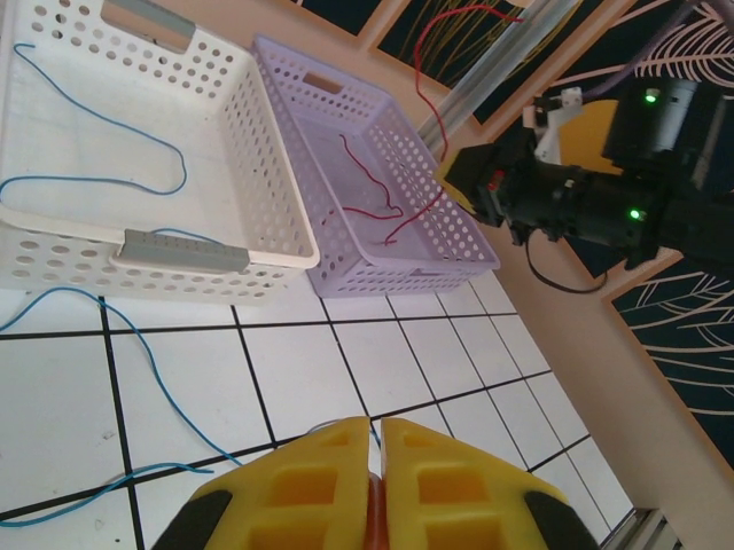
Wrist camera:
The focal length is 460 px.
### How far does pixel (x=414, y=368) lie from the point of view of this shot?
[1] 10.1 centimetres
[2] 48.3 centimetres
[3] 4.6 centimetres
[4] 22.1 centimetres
2

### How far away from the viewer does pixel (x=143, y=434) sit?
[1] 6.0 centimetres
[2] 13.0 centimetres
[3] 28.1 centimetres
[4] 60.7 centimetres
3

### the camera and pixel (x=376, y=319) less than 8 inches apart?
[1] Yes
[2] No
2

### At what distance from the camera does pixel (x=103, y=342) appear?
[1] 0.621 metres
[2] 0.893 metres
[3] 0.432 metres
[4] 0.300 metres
4

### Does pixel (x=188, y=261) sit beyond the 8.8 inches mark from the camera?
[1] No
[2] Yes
2

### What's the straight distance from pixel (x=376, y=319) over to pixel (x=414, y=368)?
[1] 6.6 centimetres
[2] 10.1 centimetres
1

